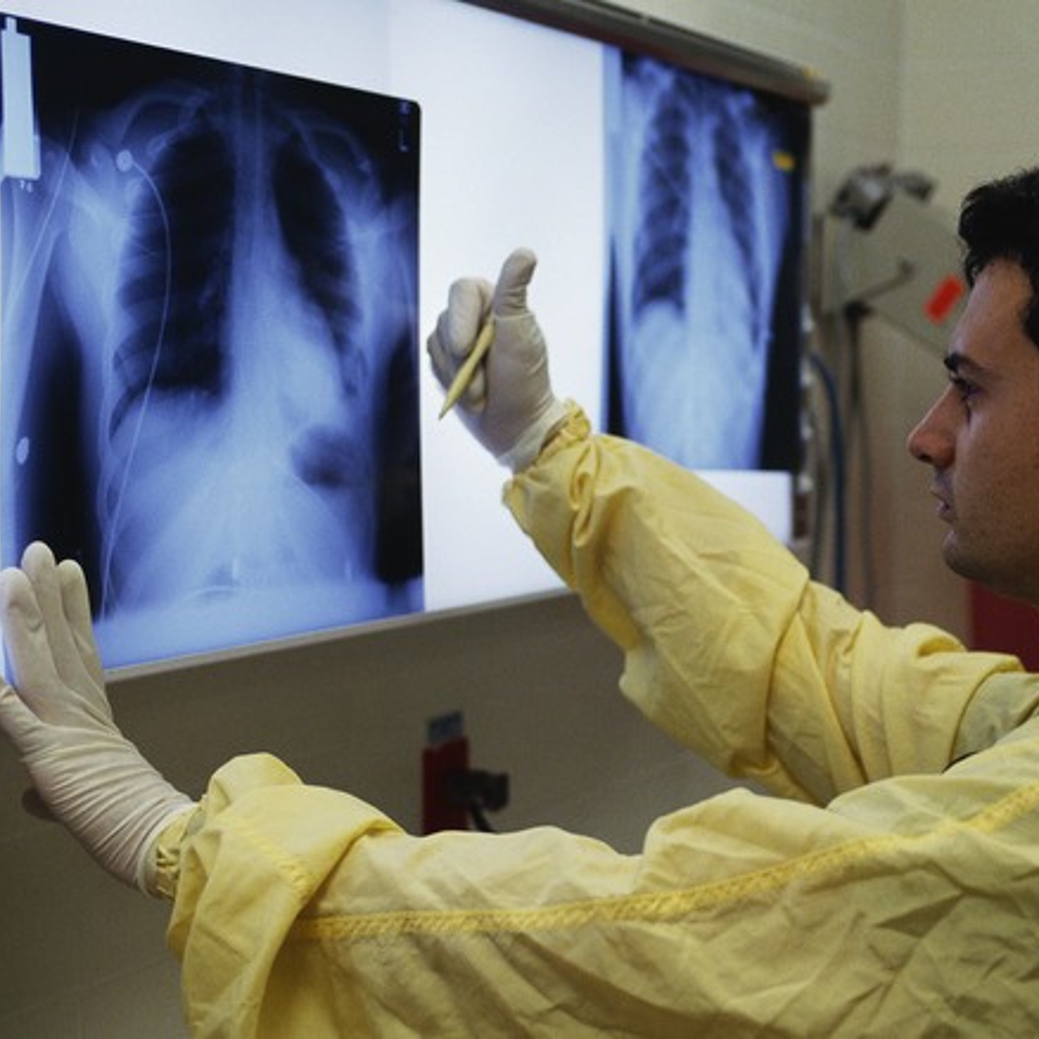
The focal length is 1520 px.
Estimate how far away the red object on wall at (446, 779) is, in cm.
159.0
